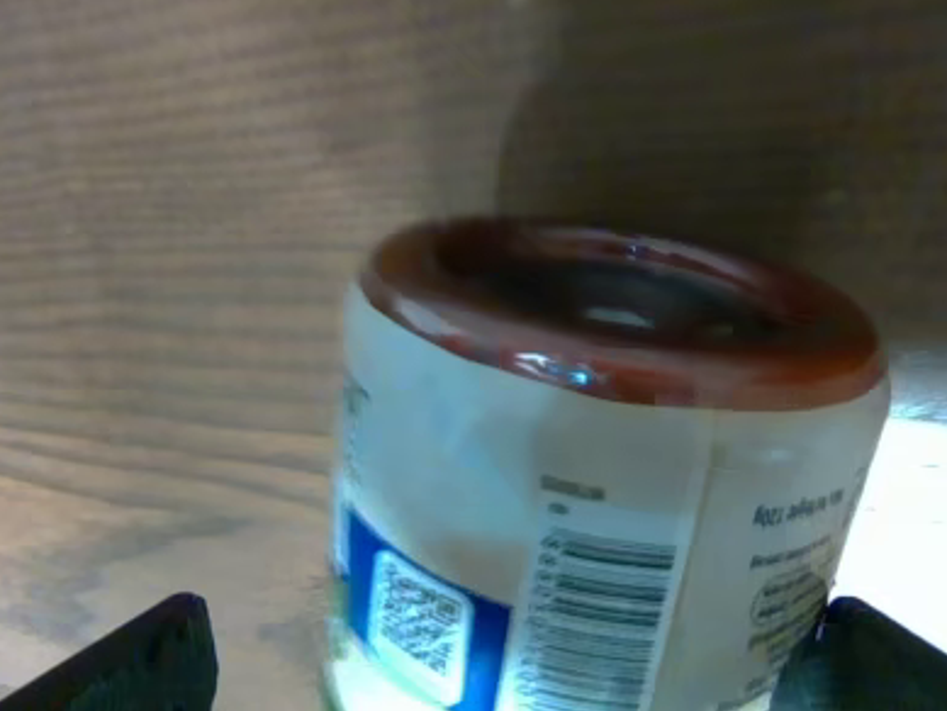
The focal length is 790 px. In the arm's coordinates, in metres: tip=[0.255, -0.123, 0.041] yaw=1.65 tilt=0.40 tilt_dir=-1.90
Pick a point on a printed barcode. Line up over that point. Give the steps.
Printed barcode: at (604, 578)
Where the gripper would land: (498, 640)
Gap right in the image ≈ 0.015 m
Gap up in the image ≈ 0.020 m
Image right, in the arm's axes = (cos(yaw), sin(yaw)) = (cos(1.65), sin(1.65)) = (-0.079, 0.997)
Image up, in the arm's axes = (-sin(yaw), cos(yaw)) = (-0.997, -0.079)
Move = gap right · image right + gap up · image up = 0.015 · (-0.079, 0.997) + 0.020 · (-0.997, -0.079) = (-0.021, 0.013) m
New position = tip + move = (0.255, -0.123) + (-0.021, 0.013) = (0.234, -0.110) m
Length of the move = √((-0.021)² + 0.013²) = 0.025 m
Lined up already (within 0.02 m)? 0.025 ≥ 0.02, so no
